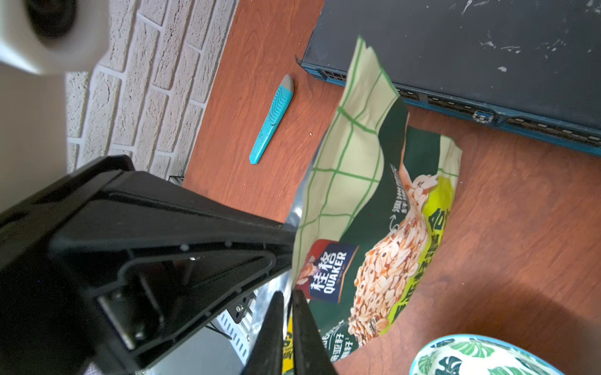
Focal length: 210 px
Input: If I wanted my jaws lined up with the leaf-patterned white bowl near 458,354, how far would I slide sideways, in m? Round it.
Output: That's 0.16 meters right.
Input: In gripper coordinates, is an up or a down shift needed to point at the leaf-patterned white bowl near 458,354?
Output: Shift down.
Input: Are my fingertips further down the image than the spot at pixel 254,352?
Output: No.
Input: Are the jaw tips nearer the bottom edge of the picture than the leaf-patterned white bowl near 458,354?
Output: No.
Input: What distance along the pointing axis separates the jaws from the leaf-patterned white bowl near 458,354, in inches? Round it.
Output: 2 inches.
